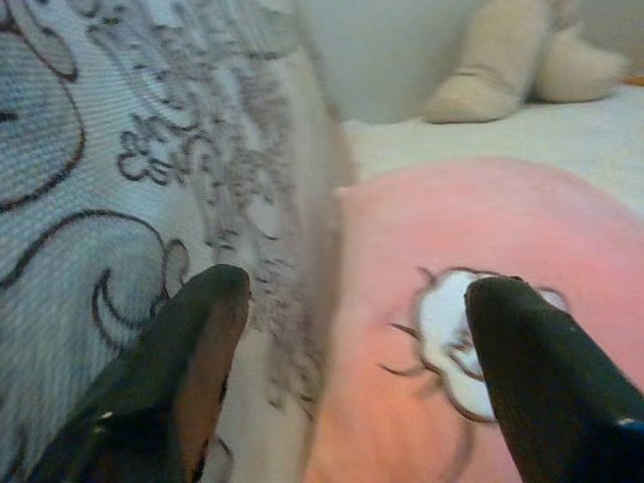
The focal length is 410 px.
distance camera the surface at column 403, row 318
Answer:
23.9 centimeters
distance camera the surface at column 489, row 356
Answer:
9.2 centimeters
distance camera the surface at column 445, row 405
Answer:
19.5 centimeters
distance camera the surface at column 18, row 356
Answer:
7.1 centimeters
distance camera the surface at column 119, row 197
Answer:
10.3 centimeters
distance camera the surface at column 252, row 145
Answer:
22.5 centimeters
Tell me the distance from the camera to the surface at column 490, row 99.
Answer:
89.6 centimeters
